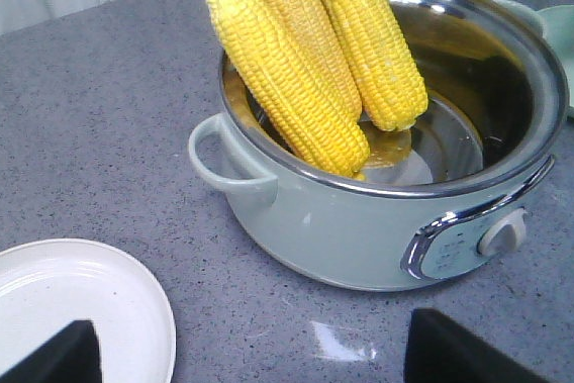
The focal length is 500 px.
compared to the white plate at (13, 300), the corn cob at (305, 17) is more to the right in this shot.
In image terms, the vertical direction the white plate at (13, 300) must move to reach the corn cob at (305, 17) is up.
